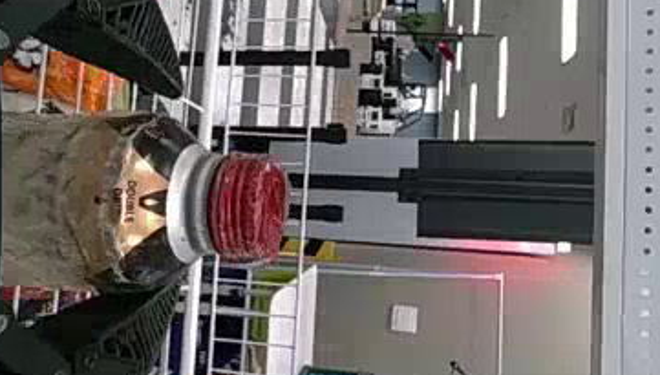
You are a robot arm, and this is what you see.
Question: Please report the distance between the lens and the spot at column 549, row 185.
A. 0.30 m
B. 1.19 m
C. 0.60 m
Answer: B

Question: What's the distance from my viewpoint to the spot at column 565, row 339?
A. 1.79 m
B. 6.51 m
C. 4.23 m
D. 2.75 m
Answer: A

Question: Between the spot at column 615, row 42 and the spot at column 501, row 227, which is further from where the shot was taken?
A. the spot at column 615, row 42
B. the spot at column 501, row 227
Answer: B

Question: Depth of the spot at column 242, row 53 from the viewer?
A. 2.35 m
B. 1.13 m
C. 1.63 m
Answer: C

